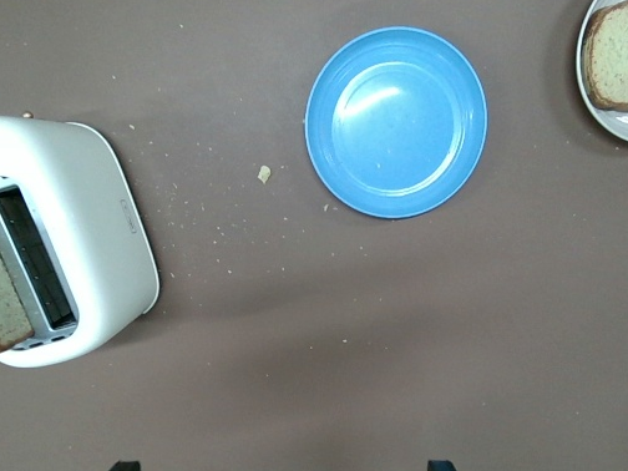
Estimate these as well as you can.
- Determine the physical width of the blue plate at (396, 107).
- around 0.199 m
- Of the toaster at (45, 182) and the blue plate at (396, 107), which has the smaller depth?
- the toaster
